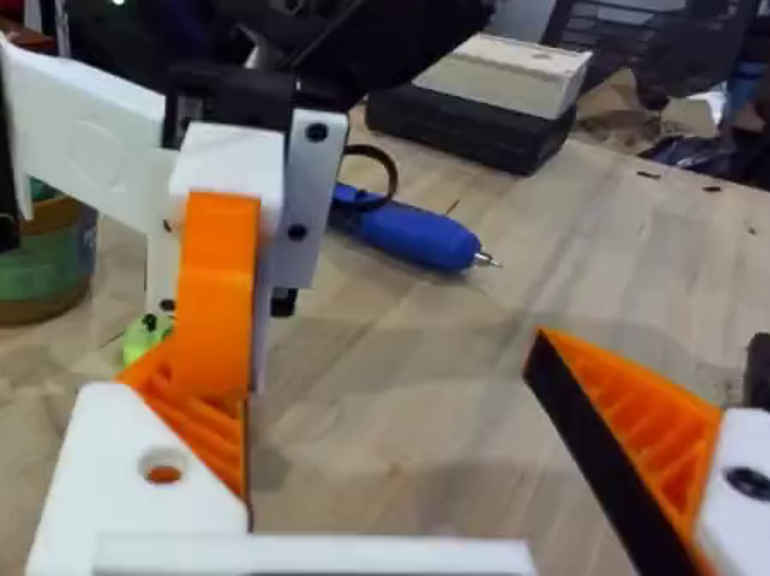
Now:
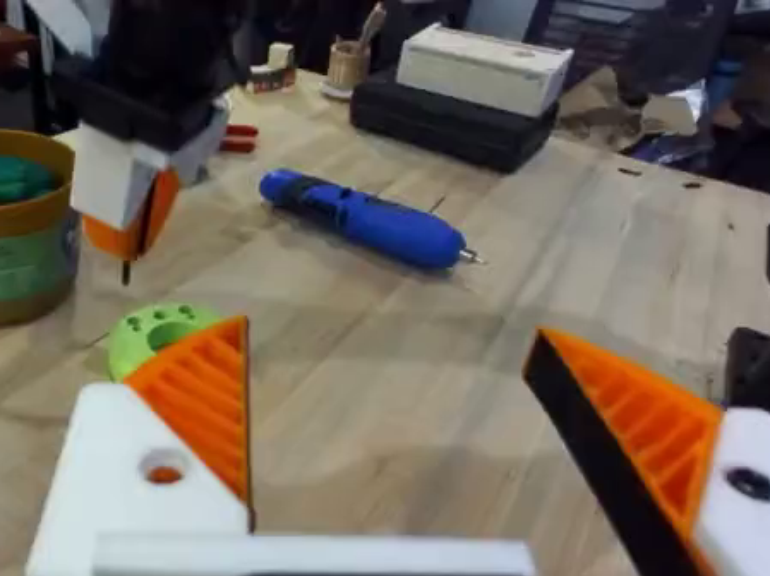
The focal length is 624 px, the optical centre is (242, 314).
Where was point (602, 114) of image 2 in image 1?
[621, 116]
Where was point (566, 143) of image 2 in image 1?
[584, 145]
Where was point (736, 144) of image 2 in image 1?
[758, 148]
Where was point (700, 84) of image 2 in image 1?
[721, 87]
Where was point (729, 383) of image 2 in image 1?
[749, 388]
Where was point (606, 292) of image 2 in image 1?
[623, 296]
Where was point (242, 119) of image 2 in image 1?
hidden
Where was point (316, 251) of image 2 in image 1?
[330, 252]
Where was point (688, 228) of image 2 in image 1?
[708, 233]
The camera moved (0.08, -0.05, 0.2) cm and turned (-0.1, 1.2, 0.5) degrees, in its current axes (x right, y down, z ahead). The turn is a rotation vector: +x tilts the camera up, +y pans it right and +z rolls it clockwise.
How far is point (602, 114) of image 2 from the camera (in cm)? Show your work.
Match in image 1: (621, 116)
Lens distortion: small
Without the rotation = (621, 116) rotated by (0.1, -1.2, -0.5) degrees = (602, 114)
Shift in x = 602 − 602 = 0 px, too small to triangulate
Estimated depth ≈ 115.1 cm
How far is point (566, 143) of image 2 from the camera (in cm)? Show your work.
Match in image 1: (584, 145)
Lens distortion: small
Without the rotation = (584, 145) rotated by (0.1, -1.2, -0.5) degrees = (566, 143)
Shift in x = 566 − 566 = 0 px, too small to triangulate
Estimated depth ≈ 87.4 cm
